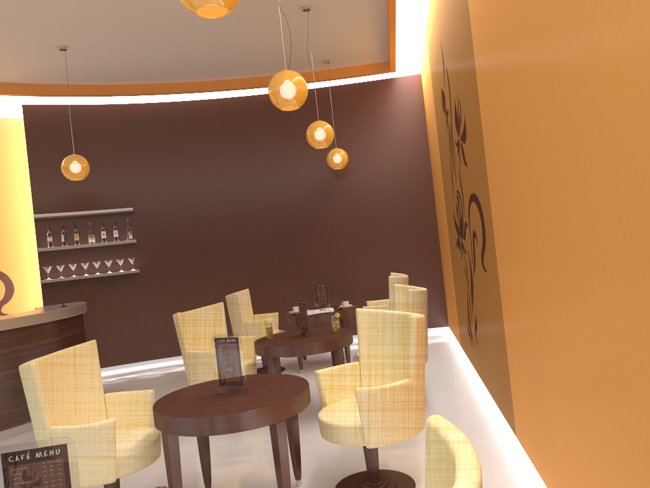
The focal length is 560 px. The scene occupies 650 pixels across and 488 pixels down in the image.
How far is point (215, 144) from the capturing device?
8.32 m

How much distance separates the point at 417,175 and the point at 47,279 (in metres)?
5.28

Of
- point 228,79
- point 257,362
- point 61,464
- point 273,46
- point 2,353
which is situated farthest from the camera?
point 228,79

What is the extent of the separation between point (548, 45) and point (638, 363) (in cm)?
117

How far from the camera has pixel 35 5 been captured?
5305 millimetres

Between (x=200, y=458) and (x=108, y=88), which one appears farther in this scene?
(x=108, y=88)

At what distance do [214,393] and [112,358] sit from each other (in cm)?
530

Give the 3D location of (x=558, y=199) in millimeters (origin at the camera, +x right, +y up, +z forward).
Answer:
(886, 170, 2137)

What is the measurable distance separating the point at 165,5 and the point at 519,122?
14.1 ft

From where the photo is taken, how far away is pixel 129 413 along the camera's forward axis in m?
3.51

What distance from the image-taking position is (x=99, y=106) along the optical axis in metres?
7.99

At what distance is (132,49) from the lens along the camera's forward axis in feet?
21.8

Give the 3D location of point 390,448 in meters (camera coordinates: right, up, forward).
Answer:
(0.46, -1.42, 3.91)

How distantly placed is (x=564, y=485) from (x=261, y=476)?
193 cm

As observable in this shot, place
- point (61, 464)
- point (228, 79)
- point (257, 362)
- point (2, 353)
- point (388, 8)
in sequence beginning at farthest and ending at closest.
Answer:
1. point (228, 79)
2. point (257, 362)
3. point (388, 8)
4. point (2, 353)
5. point (61, 464)

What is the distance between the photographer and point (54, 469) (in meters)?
1.50

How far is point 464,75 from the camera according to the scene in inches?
162

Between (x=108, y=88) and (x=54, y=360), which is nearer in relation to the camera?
(x=54, y=360)

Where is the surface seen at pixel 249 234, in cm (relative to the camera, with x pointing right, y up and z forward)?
(-112, 15, 835)

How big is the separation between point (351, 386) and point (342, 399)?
104mm

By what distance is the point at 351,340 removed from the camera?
192 inches

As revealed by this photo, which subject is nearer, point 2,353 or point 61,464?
point 61,464

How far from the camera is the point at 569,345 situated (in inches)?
86.9
